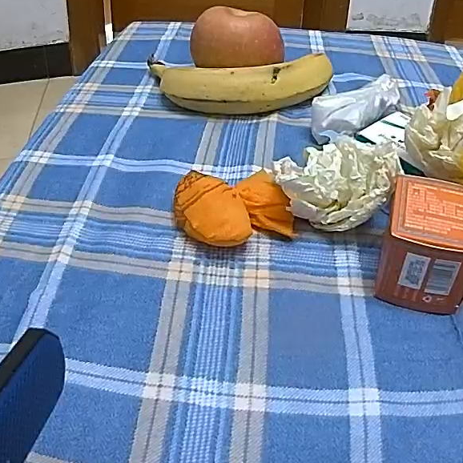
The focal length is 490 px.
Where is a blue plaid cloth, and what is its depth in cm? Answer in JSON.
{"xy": [265, 408], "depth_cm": 18.9}
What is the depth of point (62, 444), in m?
0.165
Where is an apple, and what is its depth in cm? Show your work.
Location: (237, 38)
Endpoints: (191, 37), (281, 37)
Size in the image = 281 - 191 = 90 px
Real size ≈ 7.1 cm
Depth = focal length × real size / size in the image = 490 × 7.1 / 90 = 38.7 cm
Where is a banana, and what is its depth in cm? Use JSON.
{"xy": [245, 86], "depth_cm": 34.6}
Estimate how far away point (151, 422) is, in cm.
17.9
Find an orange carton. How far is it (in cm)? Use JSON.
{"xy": [429, 254], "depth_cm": 21.1}
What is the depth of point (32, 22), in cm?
145.2
